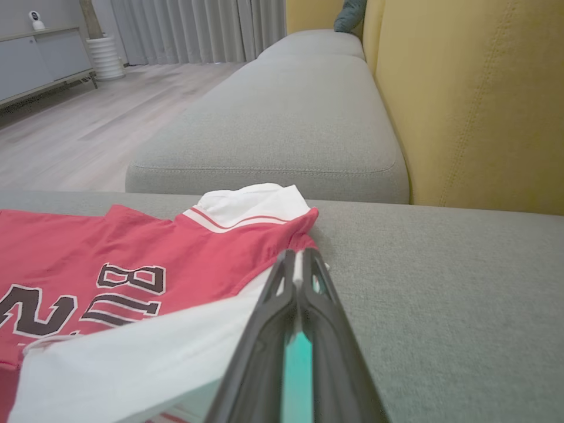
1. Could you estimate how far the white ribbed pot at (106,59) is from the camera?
295.9 centimetres
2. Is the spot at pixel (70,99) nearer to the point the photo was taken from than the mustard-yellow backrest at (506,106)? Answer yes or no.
no
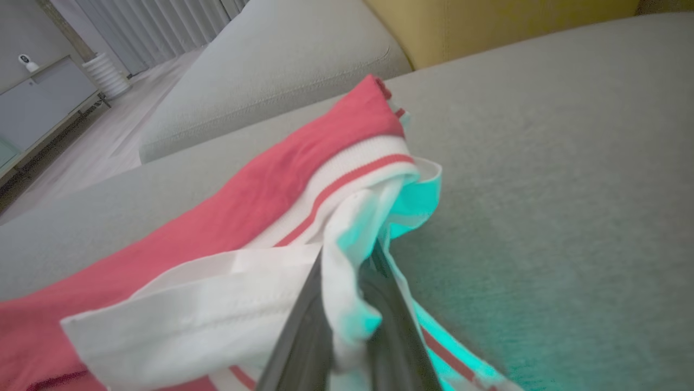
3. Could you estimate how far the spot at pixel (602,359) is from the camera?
8.7 centimetres
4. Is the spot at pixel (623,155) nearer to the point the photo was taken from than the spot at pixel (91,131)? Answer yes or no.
yes
